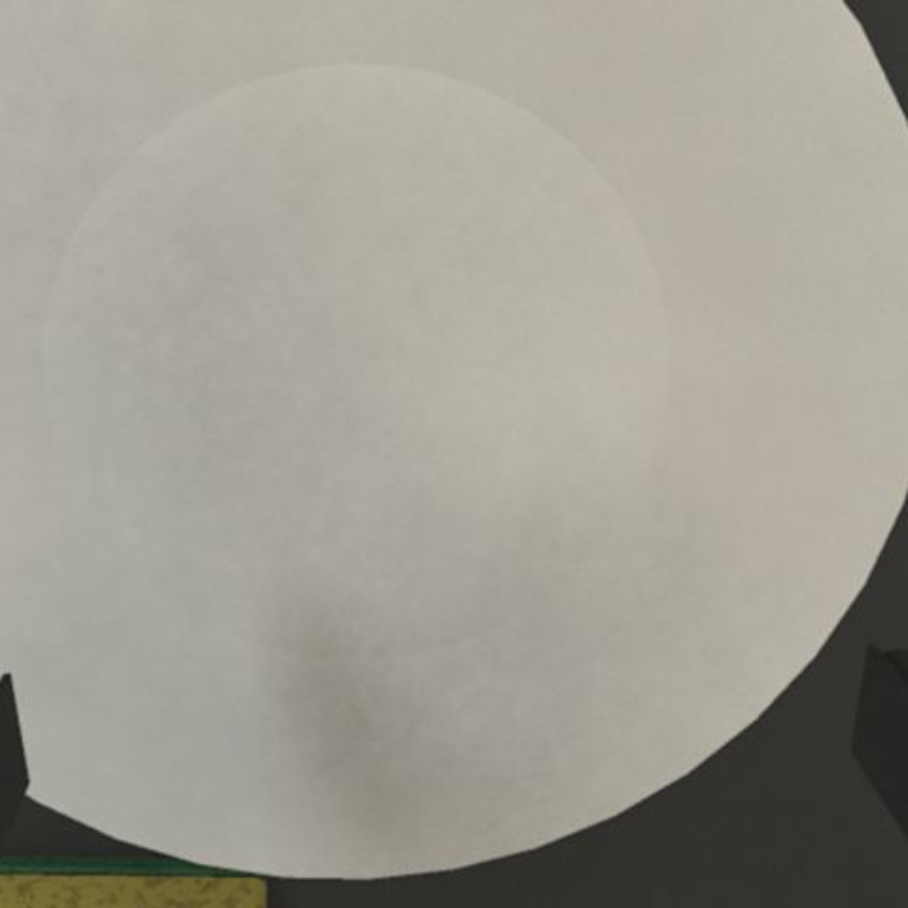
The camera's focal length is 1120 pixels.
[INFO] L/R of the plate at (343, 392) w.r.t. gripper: left
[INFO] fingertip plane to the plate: 12 cm
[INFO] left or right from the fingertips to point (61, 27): left
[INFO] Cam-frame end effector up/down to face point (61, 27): up
